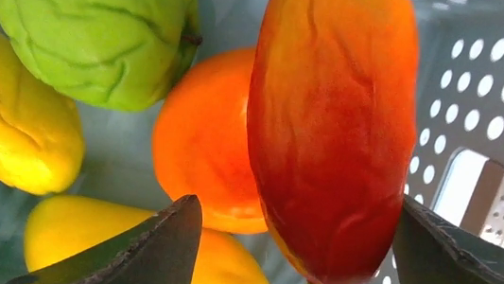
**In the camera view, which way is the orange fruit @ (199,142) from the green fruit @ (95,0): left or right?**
right

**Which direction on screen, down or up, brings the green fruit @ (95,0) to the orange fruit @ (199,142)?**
down

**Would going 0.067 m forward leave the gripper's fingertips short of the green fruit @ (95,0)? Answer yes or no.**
no

